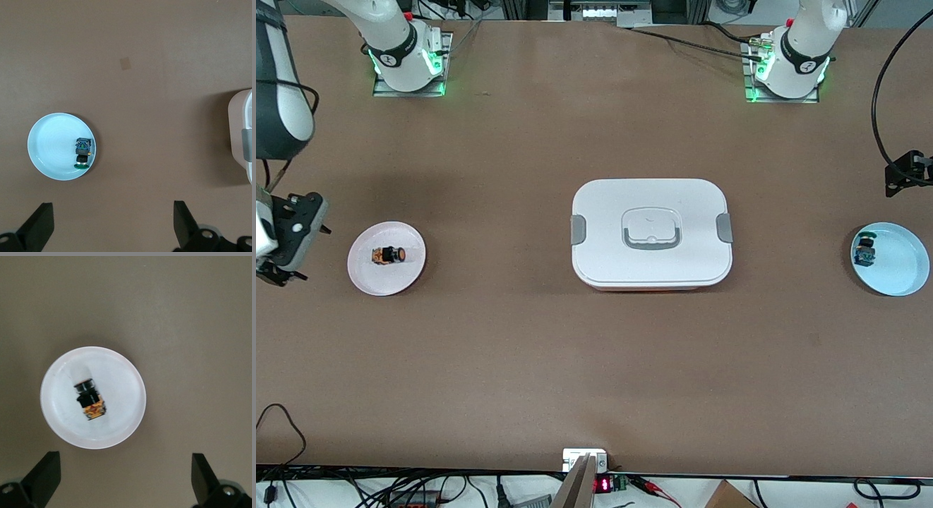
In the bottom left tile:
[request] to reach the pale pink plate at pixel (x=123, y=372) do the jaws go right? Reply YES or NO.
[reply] NO
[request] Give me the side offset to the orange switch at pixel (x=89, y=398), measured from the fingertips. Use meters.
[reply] left by 0.077 meters
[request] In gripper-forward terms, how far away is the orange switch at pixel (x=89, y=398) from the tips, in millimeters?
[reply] about 216 millimeters
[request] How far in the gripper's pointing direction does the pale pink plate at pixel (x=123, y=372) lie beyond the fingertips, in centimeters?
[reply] about 23.9 centimeters
